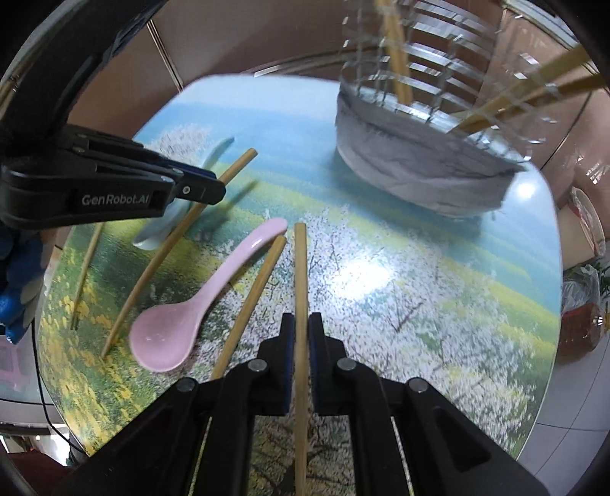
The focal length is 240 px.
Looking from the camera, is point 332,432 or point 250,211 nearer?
point 332,432

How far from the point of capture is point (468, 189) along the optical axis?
0.121 meters

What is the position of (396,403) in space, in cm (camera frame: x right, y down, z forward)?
(3.2, 4.9, 6.3)

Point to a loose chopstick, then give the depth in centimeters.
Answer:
[255, 298], 16.3 centimeters

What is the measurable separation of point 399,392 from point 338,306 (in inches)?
3.57

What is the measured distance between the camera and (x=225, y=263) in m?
0.163

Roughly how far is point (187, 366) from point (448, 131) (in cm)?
23.9

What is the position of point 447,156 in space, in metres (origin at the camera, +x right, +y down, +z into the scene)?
(0.088, -0.061, 0.113)

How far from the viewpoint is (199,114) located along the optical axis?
0.256 metres

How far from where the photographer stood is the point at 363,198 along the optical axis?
0.602ft

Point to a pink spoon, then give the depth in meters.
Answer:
[198,305], 0.154 meters

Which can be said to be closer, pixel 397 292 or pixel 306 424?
pixel 306 424

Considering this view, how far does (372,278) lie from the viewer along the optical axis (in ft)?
0.526

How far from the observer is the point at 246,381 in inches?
2.73

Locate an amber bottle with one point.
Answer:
(579, 327)

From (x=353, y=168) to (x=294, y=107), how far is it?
0.431 ft

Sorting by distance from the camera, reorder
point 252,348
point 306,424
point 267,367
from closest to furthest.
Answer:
point 267,367, point 306,424, point 252,348

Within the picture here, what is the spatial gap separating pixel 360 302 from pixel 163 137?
31.7cm

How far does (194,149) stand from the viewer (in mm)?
228

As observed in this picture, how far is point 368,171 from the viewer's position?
161mm
